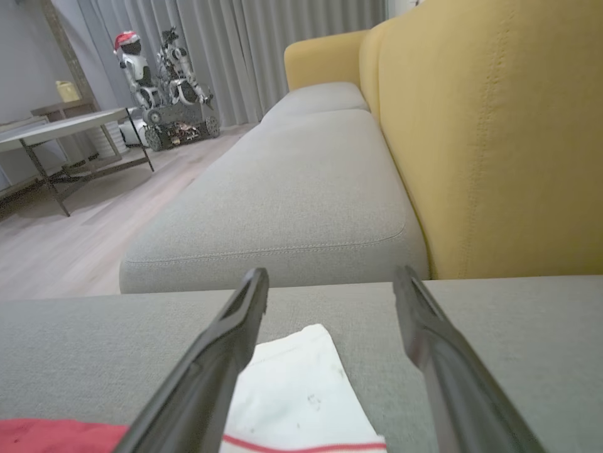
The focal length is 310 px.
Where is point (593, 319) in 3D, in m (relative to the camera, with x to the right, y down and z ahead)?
(0.252, 0.080, 0.236)

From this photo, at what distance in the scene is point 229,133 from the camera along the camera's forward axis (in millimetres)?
3331

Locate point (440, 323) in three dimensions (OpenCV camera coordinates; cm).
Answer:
(3.8, 2.6, 7.9)

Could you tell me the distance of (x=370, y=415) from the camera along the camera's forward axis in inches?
7.73

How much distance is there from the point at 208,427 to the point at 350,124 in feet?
3.757

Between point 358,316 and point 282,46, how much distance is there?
3606mm

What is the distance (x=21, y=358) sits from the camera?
1.064 ft

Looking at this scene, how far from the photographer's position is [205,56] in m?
3.427

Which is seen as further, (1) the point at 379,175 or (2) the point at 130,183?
(2) the point at 130,183

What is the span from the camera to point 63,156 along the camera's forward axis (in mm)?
2584

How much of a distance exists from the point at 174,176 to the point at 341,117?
1.461 meters

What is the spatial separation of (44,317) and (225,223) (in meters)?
0.285

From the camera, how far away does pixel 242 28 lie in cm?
329.9

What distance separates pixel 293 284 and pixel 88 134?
3303 mm

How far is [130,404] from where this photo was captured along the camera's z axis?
9.51 inches

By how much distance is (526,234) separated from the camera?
1.236 feet

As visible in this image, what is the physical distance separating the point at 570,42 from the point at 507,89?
65 millimetres

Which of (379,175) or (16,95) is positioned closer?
(379,175)

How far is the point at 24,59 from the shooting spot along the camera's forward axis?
8.874ft

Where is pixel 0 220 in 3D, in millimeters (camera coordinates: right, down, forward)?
(-1968, -38, 2110)

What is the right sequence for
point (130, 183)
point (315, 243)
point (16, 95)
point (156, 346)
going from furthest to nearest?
point (16, 95) > point (130, 183) > point (315, 243) > point (156, 346)

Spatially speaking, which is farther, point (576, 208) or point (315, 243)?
point (315, 243)

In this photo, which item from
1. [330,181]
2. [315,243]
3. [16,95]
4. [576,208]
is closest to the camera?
[576,208]
